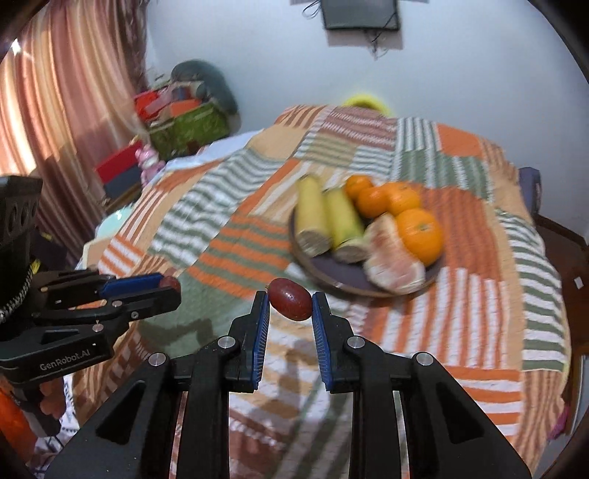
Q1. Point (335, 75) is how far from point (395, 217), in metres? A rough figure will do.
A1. Around 1.22 m.

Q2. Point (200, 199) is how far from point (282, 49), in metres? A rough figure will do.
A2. Around 1.26 m.

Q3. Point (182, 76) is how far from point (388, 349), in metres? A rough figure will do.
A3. Around 1.84 m.

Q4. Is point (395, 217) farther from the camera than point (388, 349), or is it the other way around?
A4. Point (395, 217).

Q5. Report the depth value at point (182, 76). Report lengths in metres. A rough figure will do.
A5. Around 1.17 m.

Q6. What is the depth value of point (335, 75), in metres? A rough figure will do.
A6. Around 1.01 m.

